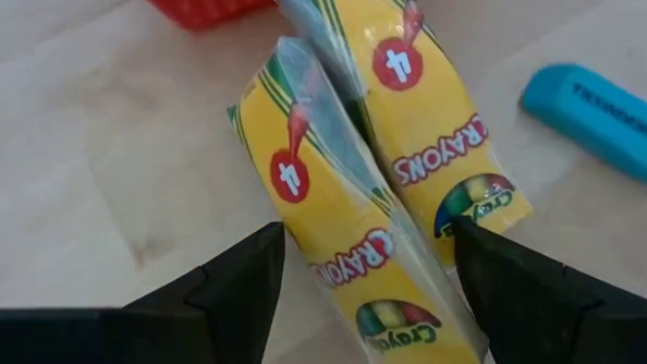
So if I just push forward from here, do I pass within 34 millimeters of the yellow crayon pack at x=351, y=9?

No

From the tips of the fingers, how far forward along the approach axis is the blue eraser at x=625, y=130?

0.8 centimeters

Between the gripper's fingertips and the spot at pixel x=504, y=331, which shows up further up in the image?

The gripper's fingertips

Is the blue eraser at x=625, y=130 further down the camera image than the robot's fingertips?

No

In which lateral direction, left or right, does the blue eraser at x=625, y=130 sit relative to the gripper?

Right

